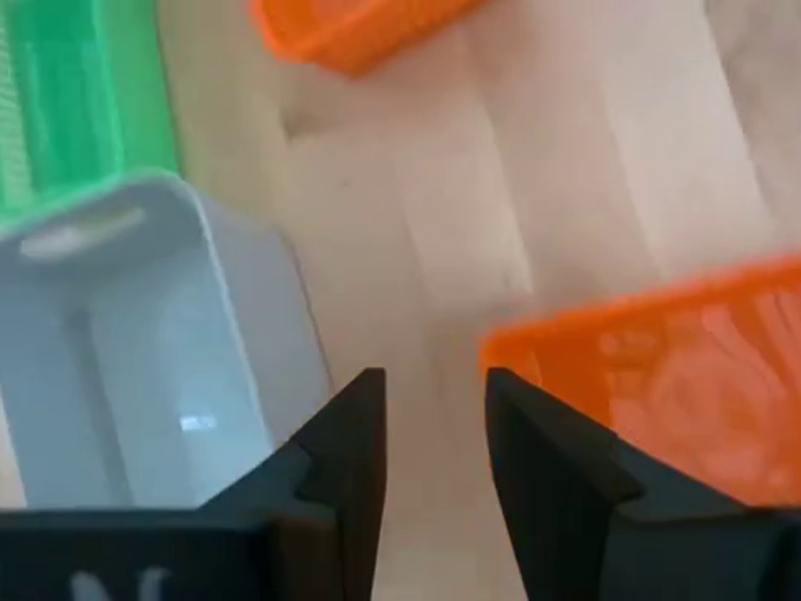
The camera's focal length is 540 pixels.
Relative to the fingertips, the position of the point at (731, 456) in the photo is lower.
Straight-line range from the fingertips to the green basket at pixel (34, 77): 31.0 cm.
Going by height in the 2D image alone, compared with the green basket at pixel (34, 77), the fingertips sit lower.
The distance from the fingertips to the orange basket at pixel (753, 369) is 17.1 cm.
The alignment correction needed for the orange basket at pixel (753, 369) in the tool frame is 13.4 cm to the right and 4.6 cm down.
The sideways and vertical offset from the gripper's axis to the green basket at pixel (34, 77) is 20.7 cm to the left and 6.7 cm up.
